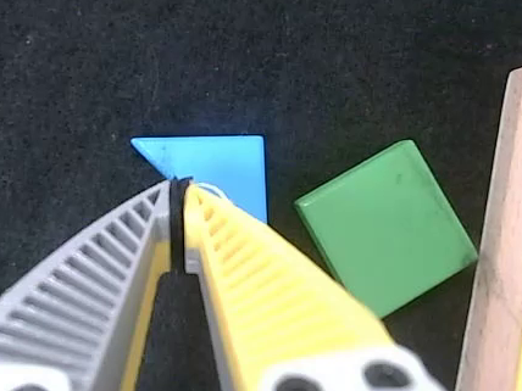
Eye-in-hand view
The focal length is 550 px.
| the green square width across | 4 centimetres |
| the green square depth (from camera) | 14 centimetres |
